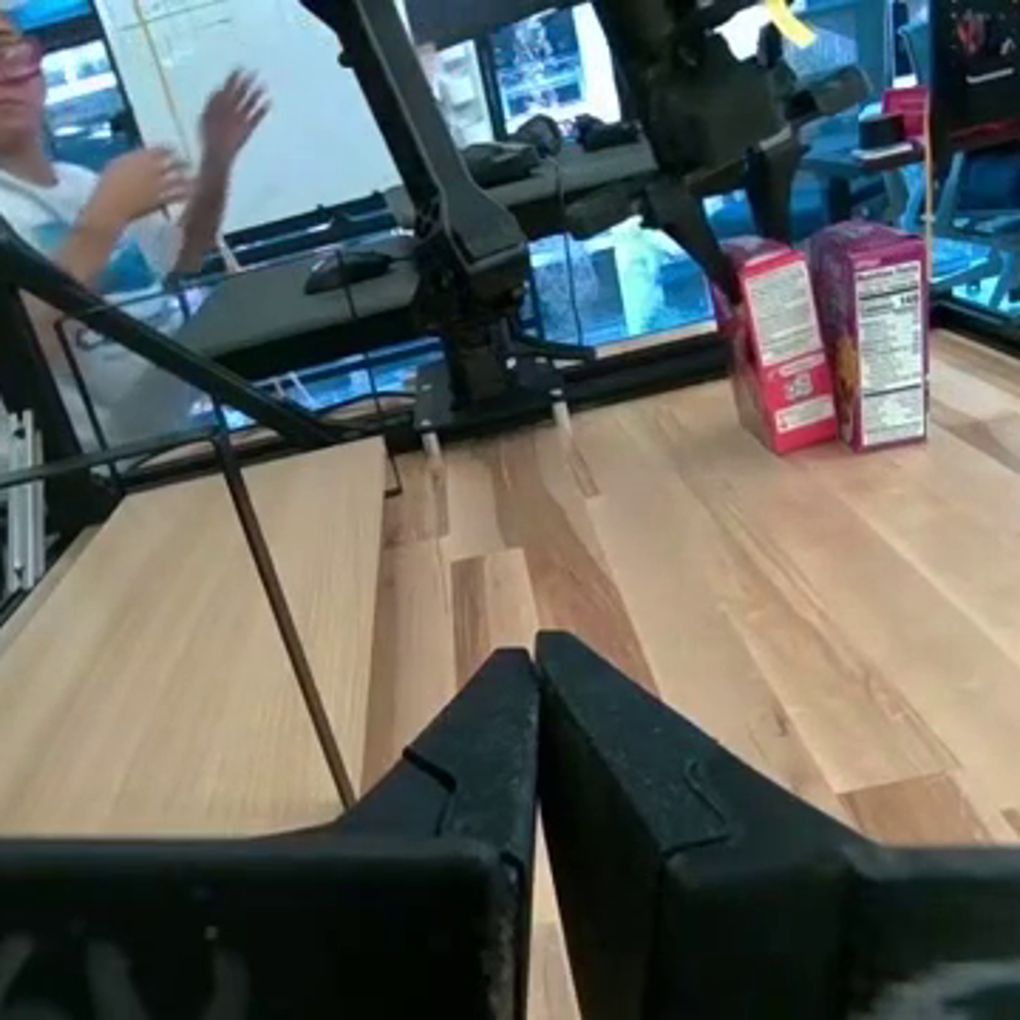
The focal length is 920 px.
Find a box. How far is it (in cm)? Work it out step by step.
Location: (772, 335)
Edges: (750, 238), (798, 448)
Span in the image = √((798 − 750)² + (448 − 238)²) = 215 px
Physical span ≈ 13.5 cm
Distance = focal length × physical span / span in the image = 920 × 13.5 / 215 = 57.8 cm
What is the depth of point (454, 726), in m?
0.078
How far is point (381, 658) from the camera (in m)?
0.475
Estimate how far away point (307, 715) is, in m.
0.373
